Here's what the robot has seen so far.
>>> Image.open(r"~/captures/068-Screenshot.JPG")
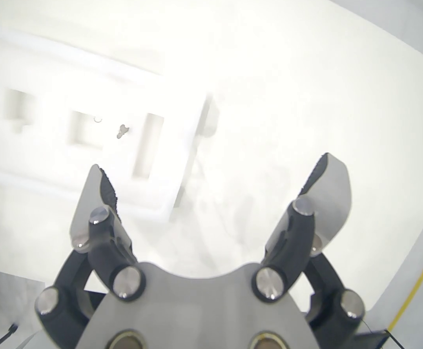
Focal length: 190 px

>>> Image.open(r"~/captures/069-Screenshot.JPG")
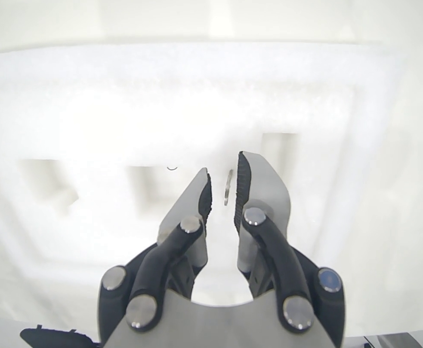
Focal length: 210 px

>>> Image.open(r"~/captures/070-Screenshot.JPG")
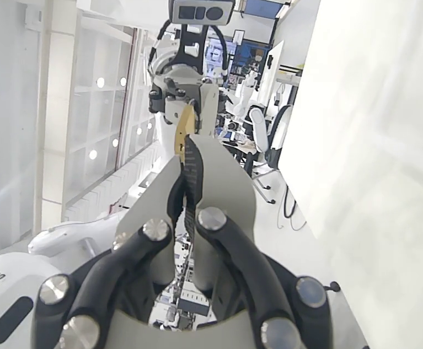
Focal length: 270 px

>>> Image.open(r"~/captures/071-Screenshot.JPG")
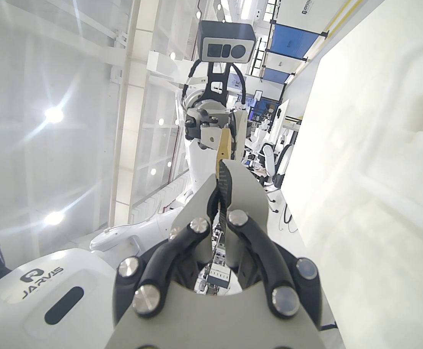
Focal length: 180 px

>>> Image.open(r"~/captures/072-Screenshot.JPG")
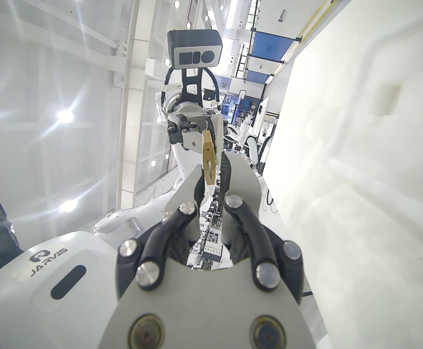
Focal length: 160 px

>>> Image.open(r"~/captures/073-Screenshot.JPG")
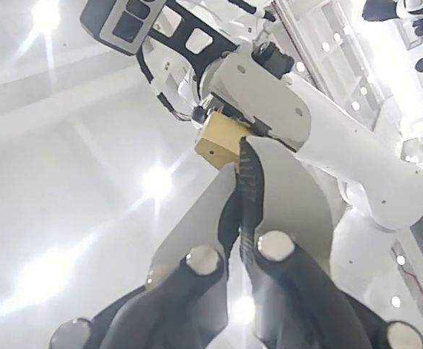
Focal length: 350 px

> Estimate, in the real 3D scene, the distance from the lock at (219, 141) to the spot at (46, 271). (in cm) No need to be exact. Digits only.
446
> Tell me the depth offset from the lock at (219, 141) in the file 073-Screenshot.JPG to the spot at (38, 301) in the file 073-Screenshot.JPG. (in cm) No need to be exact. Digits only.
383
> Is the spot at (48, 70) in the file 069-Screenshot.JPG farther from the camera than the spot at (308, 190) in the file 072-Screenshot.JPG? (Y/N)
N
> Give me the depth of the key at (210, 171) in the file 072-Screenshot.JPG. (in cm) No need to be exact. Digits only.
14
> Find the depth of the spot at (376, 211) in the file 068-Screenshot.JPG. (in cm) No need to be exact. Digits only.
39
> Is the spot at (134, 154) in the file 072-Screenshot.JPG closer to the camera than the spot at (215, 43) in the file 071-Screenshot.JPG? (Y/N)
N
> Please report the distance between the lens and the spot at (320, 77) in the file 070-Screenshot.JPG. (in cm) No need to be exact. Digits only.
68
